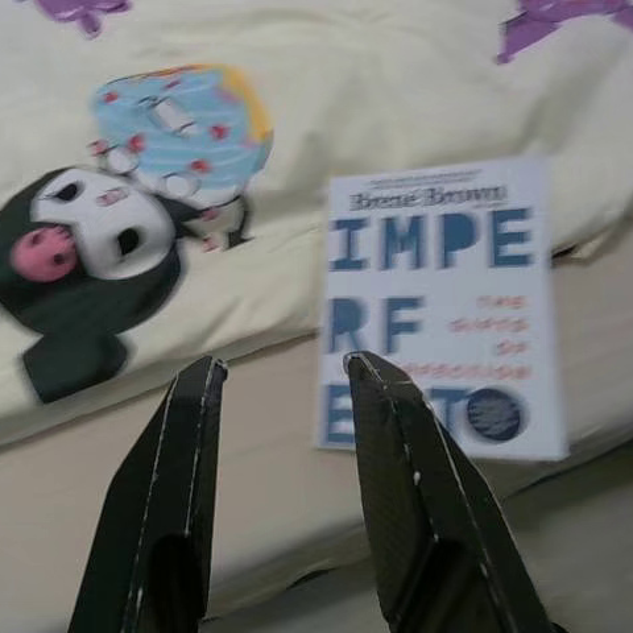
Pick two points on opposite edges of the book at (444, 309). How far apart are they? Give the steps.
True size ≈ 14.1 cm
Endpoints: (326, 309), (553, 309)
Size in pixels = 553 - 326 = 227 px
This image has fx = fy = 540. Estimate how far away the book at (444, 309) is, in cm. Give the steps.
Depth = focal length × true size / size in pixels = 540 × 14.1 / 227 = 33.5 cm
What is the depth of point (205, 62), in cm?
43.0
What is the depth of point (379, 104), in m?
0.410
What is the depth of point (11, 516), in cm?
32.9
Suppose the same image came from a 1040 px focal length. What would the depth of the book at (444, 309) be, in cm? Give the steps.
Depth = focal length × true size / size in pixels = 1040 × 14.1 / 227 = 64.6 cm
